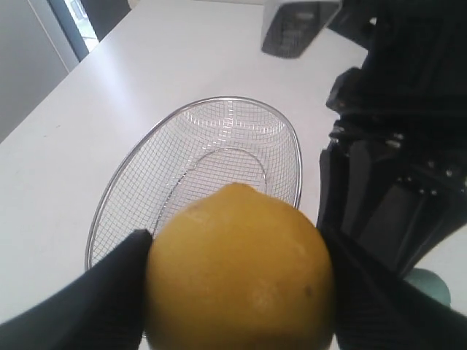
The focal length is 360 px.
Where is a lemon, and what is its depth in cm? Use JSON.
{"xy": [238, 273], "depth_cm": 8.7}
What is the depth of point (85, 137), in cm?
57.2
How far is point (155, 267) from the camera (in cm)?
9.7
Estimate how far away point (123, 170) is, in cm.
41.1
